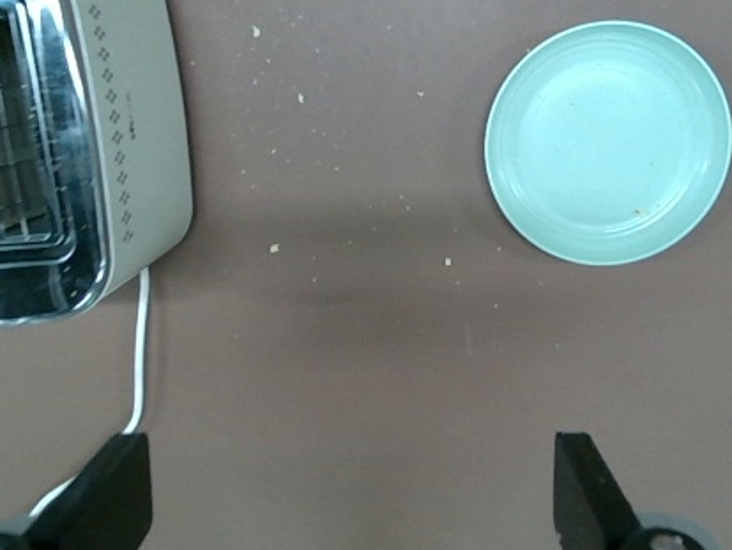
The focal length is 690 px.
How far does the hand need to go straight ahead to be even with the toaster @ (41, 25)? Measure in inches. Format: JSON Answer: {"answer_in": 9.5}
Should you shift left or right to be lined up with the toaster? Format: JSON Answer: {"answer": "left"}
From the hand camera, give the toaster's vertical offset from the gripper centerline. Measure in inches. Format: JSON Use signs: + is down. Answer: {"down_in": -5.3}
